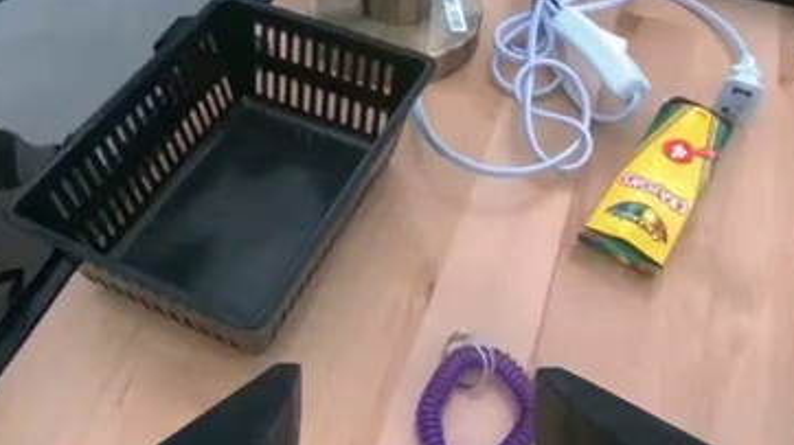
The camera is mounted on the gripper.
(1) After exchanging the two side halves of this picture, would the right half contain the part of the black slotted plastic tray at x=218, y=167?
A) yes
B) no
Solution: A
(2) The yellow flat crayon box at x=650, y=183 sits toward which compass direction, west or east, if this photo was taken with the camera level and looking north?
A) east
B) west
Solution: A
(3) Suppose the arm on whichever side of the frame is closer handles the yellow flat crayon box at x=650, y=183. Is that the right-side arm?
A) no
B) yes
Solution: B
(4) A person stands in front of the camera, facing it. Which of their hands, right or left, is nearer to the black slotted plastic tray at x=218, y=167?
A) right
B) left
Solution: A
